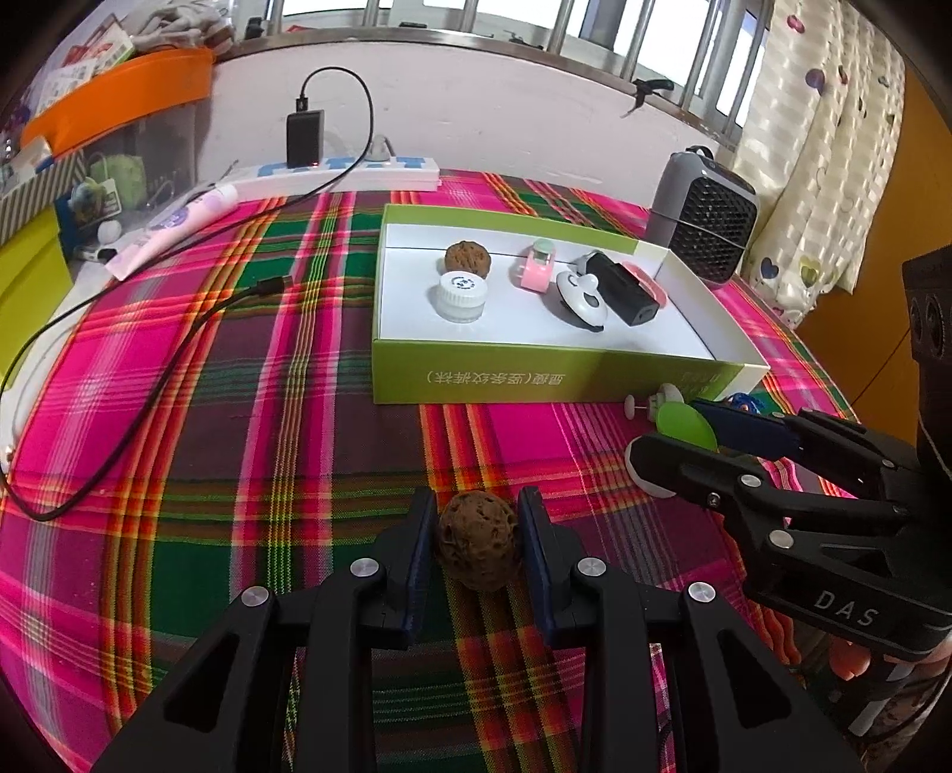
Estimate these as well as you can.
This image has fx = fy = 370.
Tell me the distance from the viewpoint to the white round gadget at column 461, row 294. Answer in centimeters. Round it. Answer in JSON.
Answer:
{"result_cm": 18}
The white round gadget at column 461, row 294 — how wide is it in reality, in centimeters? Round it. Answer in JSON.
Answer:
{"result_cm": 3}
